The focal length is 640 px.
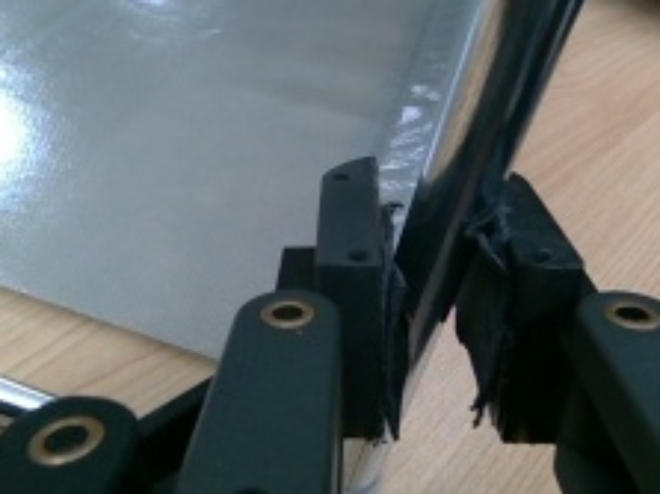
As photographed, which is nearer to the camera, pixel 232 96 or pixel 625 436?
pixel 625 436

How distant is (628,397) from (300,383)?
32mm

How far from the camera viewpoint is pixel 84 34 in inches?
10.71

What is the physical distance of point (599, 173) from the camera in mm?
256

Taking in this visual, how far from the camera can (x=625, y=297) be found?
7.6cm

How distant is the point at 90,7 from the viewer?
0.288m

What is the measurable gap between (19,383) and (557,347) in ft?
0.426

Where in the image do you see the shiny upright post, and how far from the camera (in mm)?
(513, 60), 74 mm

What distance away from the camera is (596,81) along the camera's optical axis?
312mm

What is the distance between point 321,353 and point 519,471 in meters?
0.114

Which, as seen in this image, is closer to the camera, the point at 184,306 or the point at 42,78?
the point at 184,306

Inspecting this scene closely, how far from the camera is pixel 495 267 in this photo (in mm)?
83

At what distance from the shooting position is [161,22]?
28.8 cm

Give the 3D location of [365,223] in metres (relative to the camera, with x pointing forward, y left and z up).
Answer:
(0.088, -0.005, 0.003)

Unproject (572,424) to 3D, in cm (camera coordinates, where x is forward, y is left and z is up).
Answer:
(7.7, -2.9, -2.1)

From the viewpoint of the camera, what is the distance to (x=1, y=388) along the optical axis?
154 mm

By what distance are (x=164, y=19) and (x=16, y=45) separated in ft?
0.210

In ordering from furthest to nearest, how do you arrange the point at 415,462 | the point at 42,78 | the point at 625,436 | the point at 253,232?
the point at 42,78 > the point at 253,232 > the point at 415,462 > the point at 625,436
